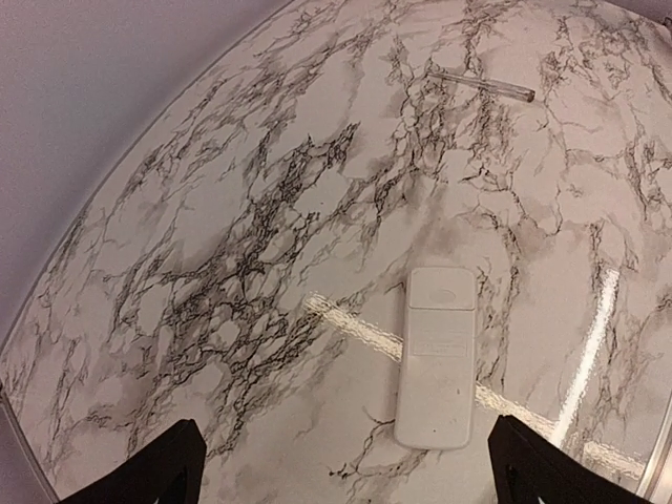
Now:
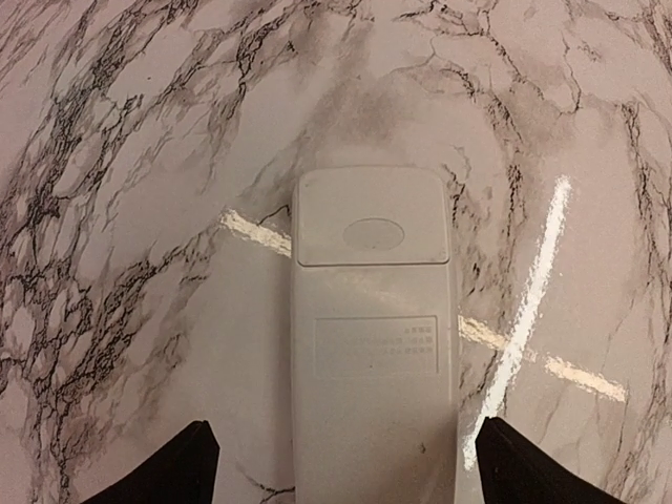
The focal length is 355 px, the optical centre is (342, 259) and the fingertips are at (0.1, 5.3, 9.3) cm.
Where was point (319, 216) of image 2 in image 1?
[419, 287]
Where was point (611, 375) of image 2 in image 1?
[567, 376]
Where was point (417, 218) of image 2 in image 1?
[461, 291]
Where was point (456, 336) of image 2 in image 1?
[477, 346]
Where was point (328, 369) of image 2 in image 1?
[419, 352]
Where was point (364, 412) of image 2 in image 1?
[433, 372]
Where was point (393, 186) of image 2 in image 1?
[452, 276]
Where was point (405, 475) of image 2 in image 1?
[449, 404]
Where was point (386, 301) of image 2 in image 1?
[446, 325]
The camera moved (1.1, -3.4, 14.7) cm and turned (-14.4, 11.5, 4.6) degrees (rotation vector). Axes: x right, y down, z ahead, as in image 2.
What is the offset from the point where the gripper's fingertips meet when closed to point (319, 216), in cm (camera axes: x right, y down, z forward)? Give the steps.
Match in image 1: (419, 287)
Lens distortion: too large to triangulate
Estimated depth: about 11.4 cm
Right of the camera = (x - centre x) * depth / focal length = (319 - 342) * 11.4 / 355 = -0.7 cm
Down from the camera = (y - centre y) * depth / focal length = (216 - 259) * 11.4 / 355 = -1.4 cm
From the fingertips = (right, down, depth) - fingertips = (-0.7, -1.4, 11.4) - (0.1, 5.3, 9.3) = (-0.8, -6.7, 2.1) cm
Is that point where the fingertips would close? no
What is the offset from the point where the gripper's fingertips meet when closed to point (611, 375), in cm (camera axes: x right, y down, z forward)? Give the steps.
Match in image 1: (567, 376)
Lens distortion: significant, but it mostly cancels in the depth
Corrected for the turn = (567, 376) rotated by (14.4, -11.5, -4.6) degrees = (475, 263)
Parallax in x = 475 - 611 = -136 px
Pixels from centre = 475 - 342 = 133 px
Depth = (focal length * move right - pixels from centre * move ahead) / parallax = (355 * 1.1 - 133 * 14.7) / (-136) = (390.5 - 1955.1) / (-136) = -1564.6 / (-136) = 11.5 cm
Right of the camera: about 11.4 cm
Down from the camera: about 4.9 cm
From the fingertips = (right, down, depth) - fingertips = (11.4, 4.9, 11.5) - (0.1, 5.3, 9.3) = (11.3, -0.4, 2.2) cm
Is that point where the fingertips would close? no
